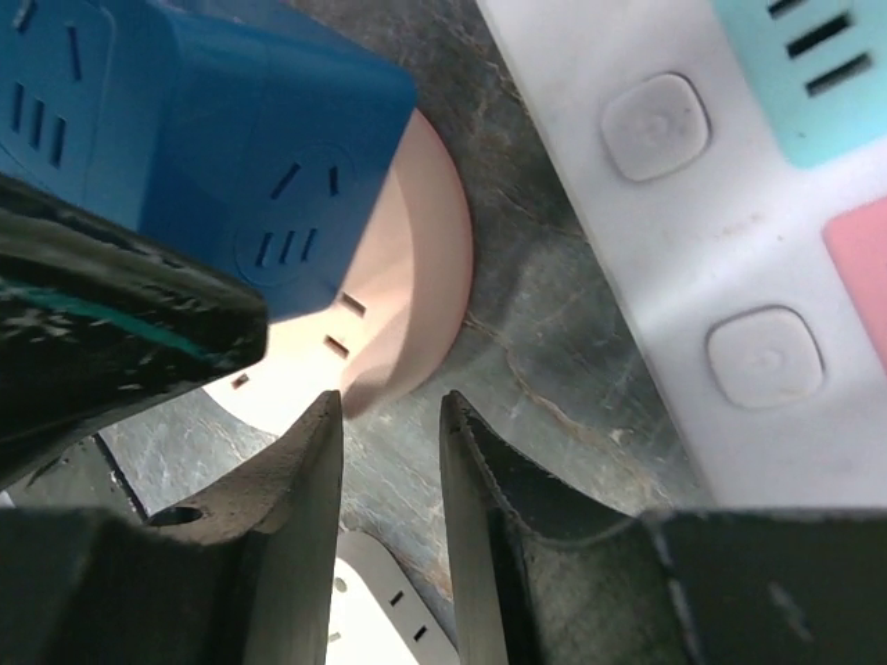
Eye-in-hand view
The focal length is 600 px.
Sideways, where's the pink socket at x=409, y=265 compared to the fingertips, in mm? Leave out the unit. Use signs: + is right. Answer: +4
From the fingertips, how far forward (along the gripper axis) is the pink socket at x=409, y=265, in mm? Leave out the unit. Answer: 18
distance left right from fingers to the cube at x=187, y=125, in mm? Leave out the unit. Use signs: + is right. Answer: -28
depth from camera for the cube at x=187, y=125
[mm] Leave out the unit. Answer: 84
